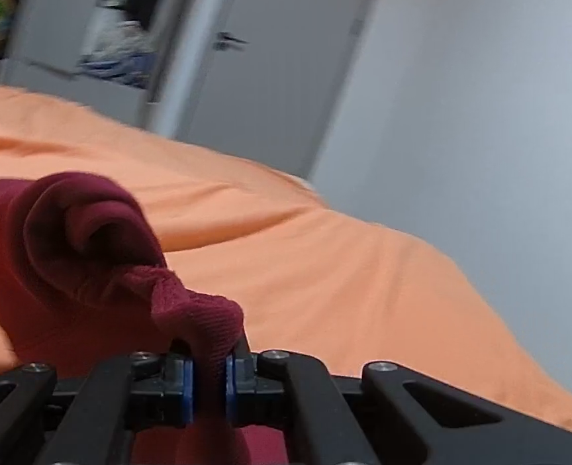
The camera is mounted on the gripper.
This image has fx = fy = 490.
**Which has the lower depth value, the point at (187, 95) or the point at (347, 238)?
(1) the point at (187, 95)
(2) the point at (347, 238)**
(2) the point at (347, 238)

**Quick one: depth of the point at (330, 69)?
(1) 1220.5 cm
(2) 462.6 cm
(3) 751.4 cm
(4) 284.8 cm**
(4) 284.8 cm

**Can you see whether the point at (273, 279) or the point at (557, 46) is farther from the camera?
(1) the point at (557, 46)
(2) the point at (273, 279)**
(1) the point at (557, 46)

